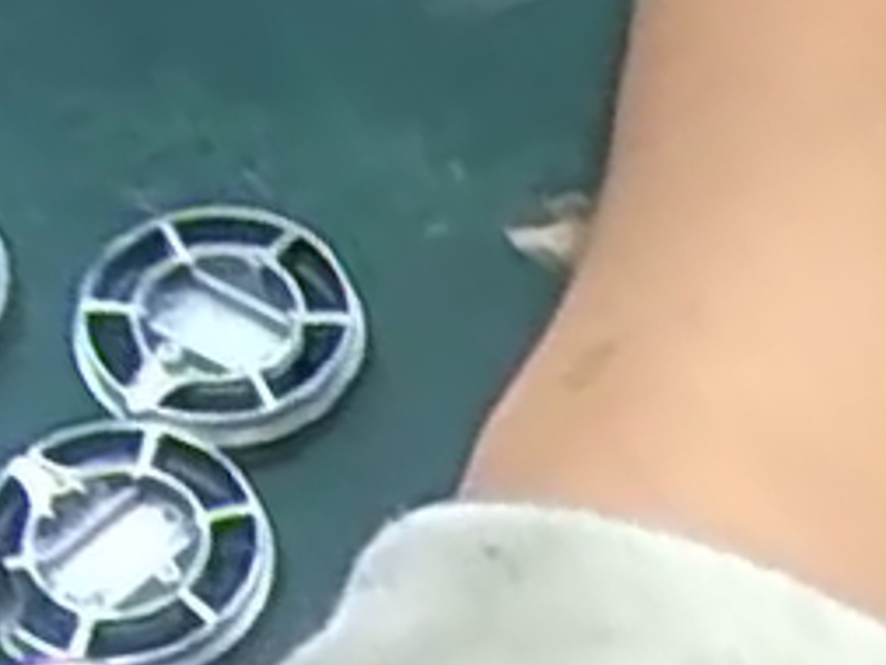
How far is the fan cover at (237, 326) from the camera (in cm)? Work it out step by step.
Edge pixels: (71, 330), (369, 330)
True span ≈ 4.1 cm
Span in the image = 369 - 71 = 298 px
Focal length ≈ 2360 px
Distance from the camera = focal length · true span / span in the image = 2360 · 4.1 / 298 = 32.5 cm
